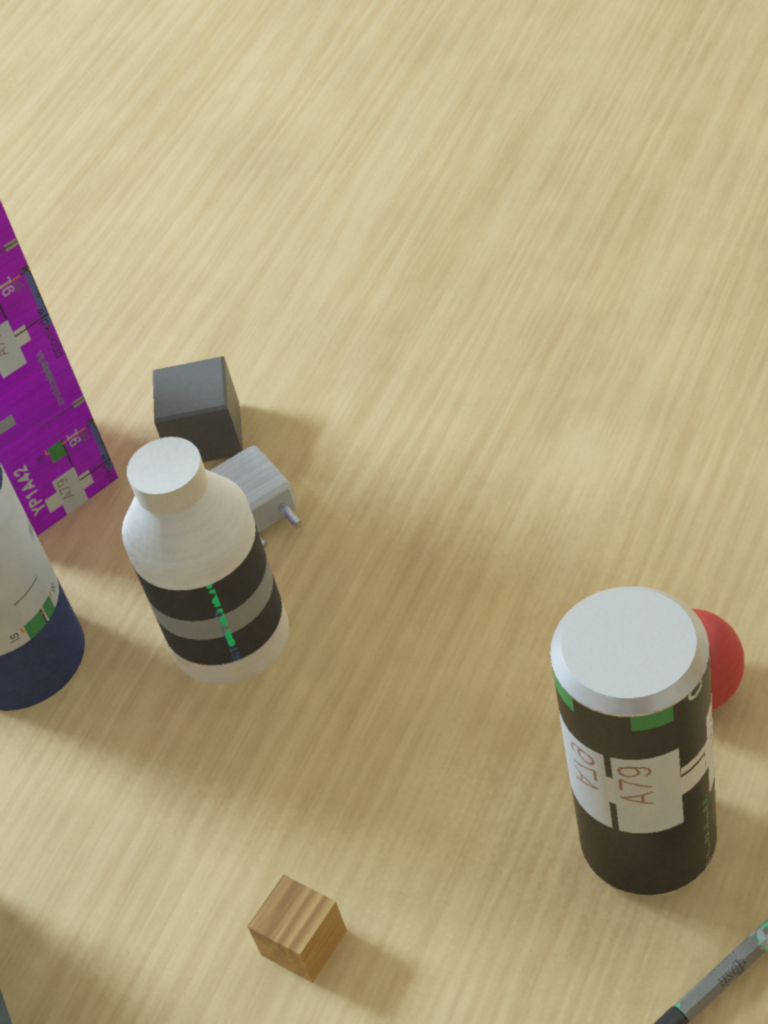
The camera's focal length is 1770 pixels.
Give the 3D distance separating the surface at (19, 759) and the surface at (58, 162). Report lengths in cm. A rough figure will do.
~41 cm
Give the 3D distance separating the can near (638, 737) and the cube near (199, 407). Report lengths in cm. A rough figure will do.
~33 cm
Give the 3D distance separating the surface at (1, 323) and the bottle near (202, 565). Report lengths in cm. A rough figure will do.
~15 cm
Give the 3D distance separating the surface at (28, 662) and the surface at (285, 618). Report lengths in cm. A rough figure will do.
~11 cm
Give the 3D distance separating the surface at (583, 246) and the surface at (83, 354). Report lengths in cm. A rough figure will do.
~27 cm
What's the z-distance of the bottle near (202, 565) from the camera (cm)? A rough figure will do.
~72 cm
